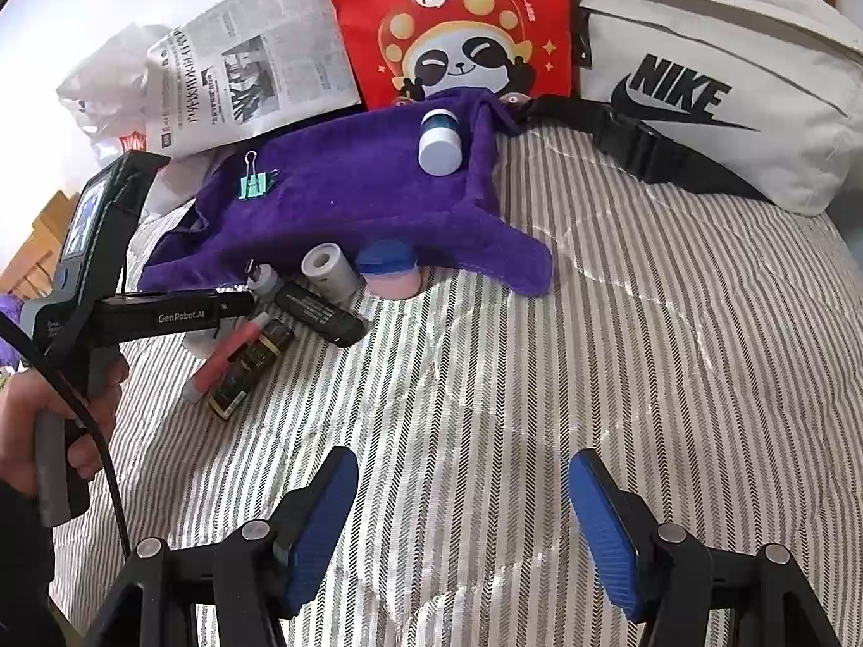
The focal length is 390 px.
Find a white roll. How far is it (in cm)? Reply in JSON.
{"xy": [334, 278], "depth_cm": 23.6}
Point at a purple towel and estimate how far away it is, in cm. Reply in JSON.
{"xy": [352, 184], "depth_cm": 32.7}
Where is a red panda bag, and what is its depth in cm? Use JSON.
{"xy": [443, 21], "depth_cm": 27.2}
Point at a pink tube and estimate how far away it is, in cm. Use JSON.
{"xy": [207, 375], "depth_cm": 23.1}
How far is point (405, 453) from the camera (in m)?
0.19
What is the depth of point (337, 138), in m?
0.37
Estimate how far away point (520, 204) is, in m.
0.28
